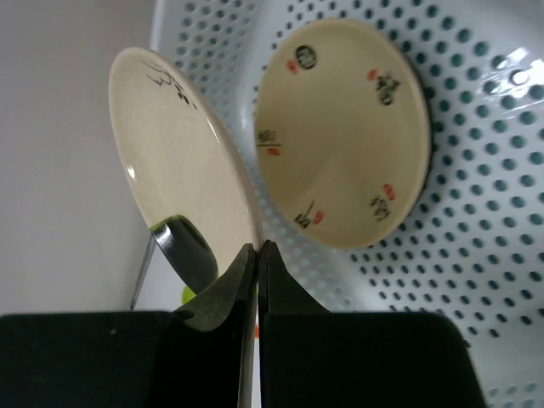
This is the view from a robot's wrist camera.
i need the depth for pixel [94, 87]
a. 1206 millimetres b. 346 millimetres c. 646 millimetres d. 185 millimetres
b
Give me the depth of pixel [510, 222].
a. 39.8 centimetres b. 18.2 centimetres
b
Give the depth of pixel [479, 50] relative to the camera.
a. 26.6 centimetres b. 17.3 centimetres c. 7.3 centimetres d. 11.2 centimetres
b
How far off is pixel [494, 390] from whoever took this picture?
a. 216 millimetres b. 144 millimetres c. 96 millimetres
a
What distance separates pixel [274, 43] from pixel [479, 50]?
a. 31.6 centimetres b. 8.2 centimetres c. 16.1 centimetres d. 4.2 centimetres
c
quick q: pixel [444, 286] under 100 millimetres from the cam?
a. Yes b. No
b
